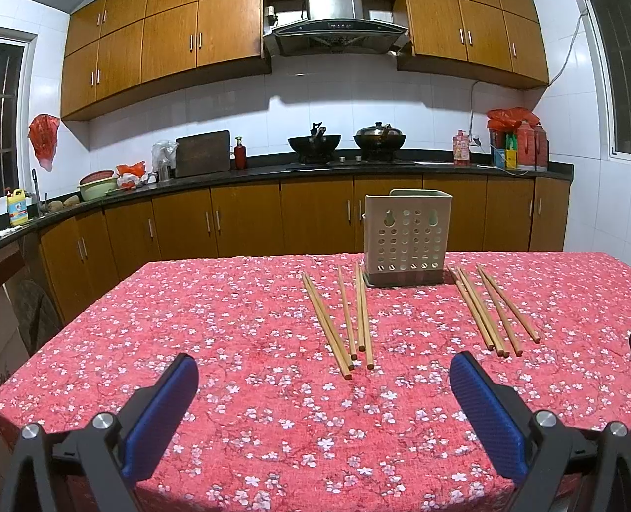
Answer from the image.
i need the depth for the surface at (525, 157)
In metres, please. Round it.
1.69 metres
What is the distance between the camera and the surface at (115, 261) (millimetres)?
1690 millimetres
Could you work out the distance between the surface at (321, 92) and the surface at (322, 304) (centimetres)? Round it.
196 centimetres
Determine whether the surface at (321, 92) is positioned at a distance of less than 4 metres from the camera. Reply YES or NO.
YES
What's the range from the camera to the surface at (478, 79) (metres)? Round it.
1.83 metres
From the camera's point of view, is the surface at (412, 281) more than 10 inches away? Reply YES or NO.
YES
